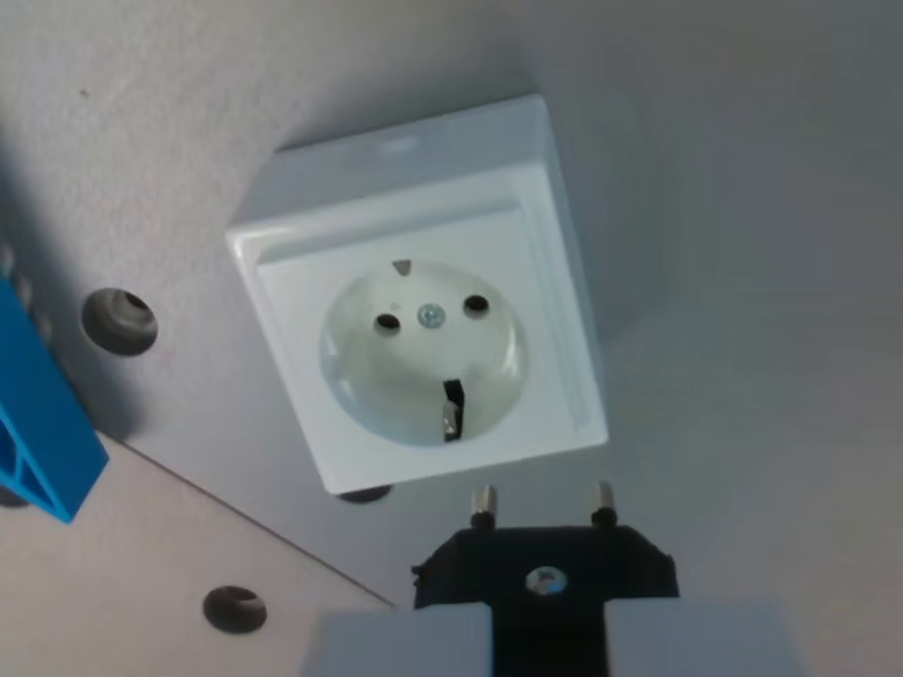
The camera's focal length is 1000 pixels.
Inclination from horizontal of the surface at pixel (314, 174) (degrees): 87
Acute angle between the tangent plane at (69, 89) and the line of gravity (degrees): 90
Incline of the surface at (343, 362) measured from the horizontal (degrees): 67
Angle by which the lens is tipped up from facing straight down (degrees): 26
